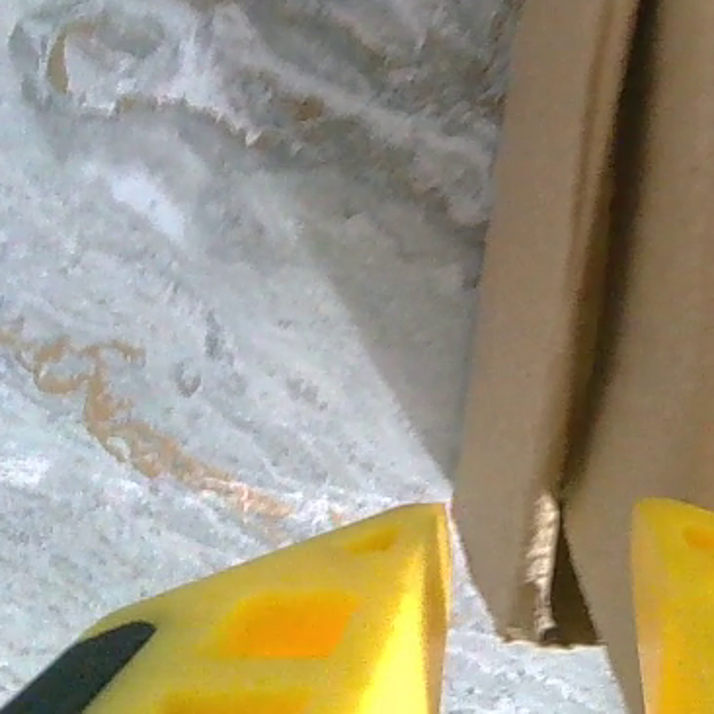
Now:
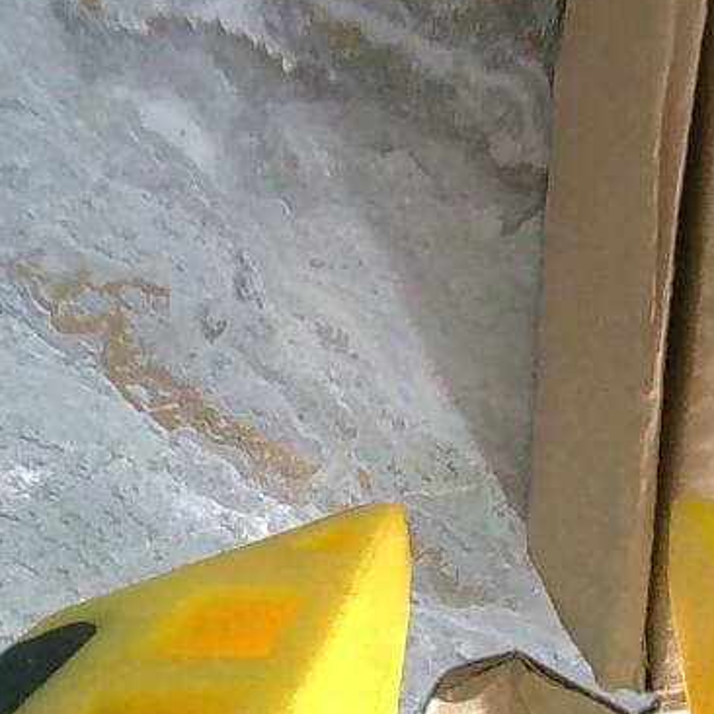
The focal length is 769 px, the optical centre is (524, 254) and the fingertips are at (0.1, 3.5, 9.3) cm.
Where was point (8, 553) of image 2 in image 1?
[3, 593]
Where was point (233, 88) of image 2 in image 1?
[199, 162]
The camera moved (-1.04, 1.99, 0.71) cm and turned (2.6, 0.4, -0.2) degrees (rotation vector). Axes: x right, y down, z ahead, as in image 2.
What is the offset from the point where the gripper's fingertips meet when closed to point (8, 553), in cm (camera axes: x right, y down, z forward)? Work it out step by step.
In image 1: (3, 593)
Lens distortion: small
Without the rotation = (3, 593) rotated by (-2.6, -0.4, 0.2) degrees = (-17, 635)
Parallax in y = 635 - 553 = 82 px
Pixels from centre = 635 - 254 = 381 px
Depth = (focal length × move down - pixels from centre × move ahead) / parallax = (769 × 1.99 - 381 × 0.71) / 82 = (1530.31 - 270.51) / 82 = 1259.8 / 82 = 15.4 cm
Right of the camera ≈ -10.5 cm
Down from the camera ≈ 6.1 cm
Offset = (right, down, depth) - fingertips = (-10.5, 6.1, 15.4) - (0.1, 3.5, 9.3) = (-10.6, 2.6, 6.1) cm
Is that point where the fingertips would close? no
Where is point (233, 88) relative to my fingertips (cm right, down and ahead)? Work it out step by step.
In image 1: (199, 162)
Lens distortion: small
Without the rotation = (199, 162) rotated by (-2.6, -0.4, 0.2) degrees = (194, 196)
Parallax in y = 196 - 88 = 108 px
Pixels from centre = 196 - 254 = -58 px
Depth = (focal length × move down - pixels from centre × move ahead) / parallax = (769 × 1.99 - (-58) × 0.71) / 108 = (1530.31 - (-41.18)) / 108 = 1571.49 / 108 = 14.6 cm
Right of the camera = (x - centre x) × depth / focal length = (233 - 524) × 14.6 / 769 = -5.5 cm
Down from the camera = (y - centre y) × depth / focal length = (88 - 254) × 14.6 / 769 = -3.2 cm
Offset = (right, down, depth) - fingertips = (-5.5, -3.2, 14.6) - (0.1, 3.5, 9.3) = (-5.6, -6.7, 5.3) cm
Is that point where the fingertips would close? no
